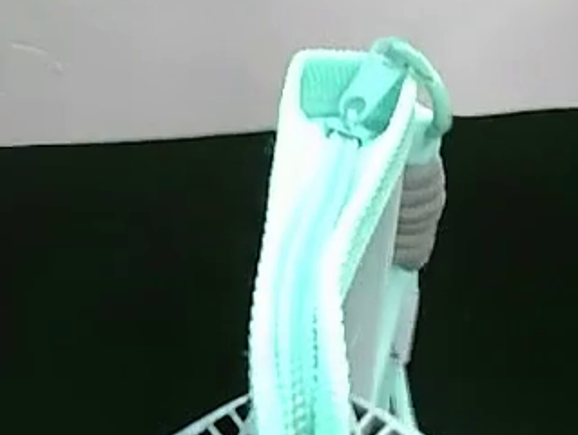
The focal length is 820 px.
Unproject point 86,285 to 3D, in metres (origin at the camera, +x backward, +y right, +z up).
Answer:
(-0.561, -0.135, -0.046)

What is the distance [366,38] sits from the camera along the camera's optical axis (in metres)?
0.509

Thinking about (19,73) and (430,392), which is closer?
(430,392)

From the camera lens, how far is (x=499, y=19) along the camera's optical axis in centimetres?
48.7

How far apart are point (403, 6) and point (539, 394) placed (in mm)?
240

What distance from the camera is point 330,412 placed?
0.121 m

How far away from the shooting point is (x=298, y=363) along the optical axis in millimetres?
127

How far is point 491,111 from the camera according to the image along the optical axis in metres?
0.536

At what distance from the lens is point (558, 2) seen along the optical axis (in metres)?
0.474

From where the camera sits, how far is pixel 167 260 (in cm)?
55.6

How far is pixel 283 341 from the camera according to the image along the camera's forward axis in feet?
0.424

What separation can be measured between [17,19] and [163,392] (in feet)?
0.797

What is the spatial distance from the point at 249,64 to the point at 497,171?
6.73 inches

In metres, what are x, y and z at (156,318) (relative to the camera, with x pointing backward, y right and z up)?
(-0.513, -0.082, -0.063)

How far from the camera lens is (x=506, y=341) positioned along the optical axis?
41.4cm

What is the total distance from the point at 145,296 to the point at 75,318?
48 millimetres

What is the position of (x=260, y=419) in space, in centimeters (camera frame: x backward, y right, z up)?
(-12.2, -0.4, -3.0)

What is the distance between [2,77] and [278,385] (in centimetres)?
48.4

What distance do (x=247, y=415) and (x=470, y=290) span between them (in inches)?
13.30
